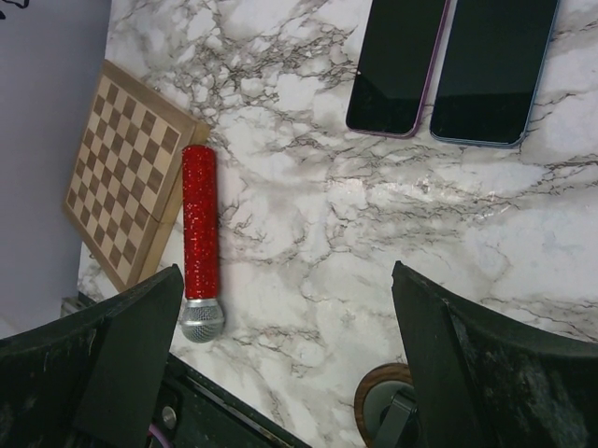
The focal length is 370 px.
- Lateral offset direction of the phone located at (404, 30) relative to the TCP: left or right?
- Right
- Forward distance along the tool axis, fingertips to the phone located at (404, 30)?
- 0.251 meters
